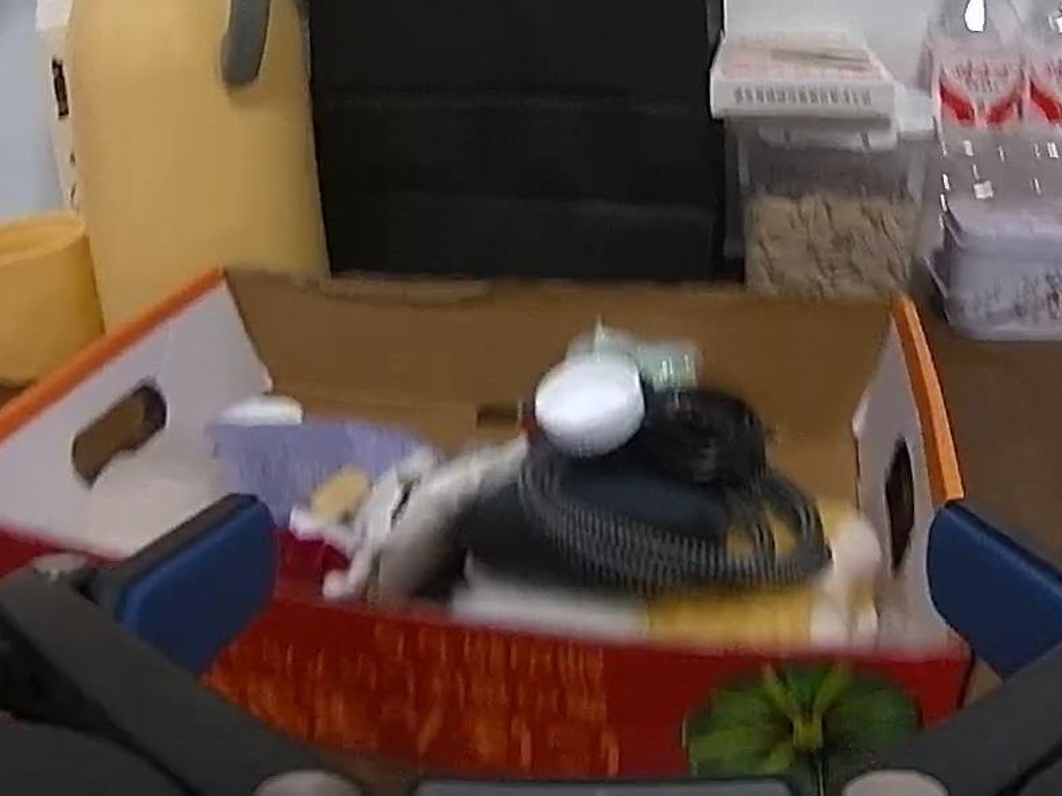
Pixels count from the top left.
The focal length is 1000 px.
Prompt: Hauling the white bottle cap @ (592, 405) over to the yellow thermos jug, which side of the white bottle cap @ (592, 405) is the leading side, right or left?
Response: left

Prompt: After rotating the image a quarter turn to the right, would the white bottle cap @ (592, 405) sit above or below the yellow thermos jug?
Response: below

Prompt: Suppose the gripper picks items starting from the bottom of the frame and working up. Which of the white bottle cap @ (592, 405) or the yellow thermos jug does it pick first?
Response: the white bottle cap

